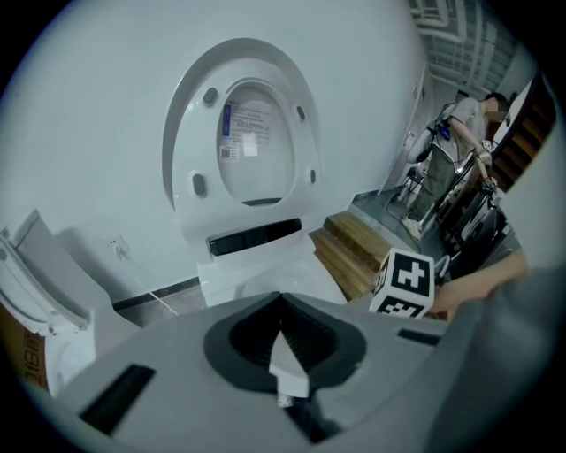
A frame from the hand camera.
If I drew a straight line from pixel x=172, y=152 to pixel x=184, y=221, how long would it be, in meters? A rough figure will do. 0.13 m
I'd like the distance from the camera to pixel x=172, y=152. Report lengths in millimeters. 179 mm
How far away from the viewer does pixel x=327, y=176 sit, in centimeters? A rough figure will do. 77 cm
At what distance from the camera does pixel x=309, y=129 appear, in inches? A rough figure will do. 13 in
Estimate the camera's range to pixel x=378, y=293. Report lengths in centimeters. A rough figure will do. 14 cm
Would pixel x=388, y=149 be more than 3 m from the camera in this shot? nope
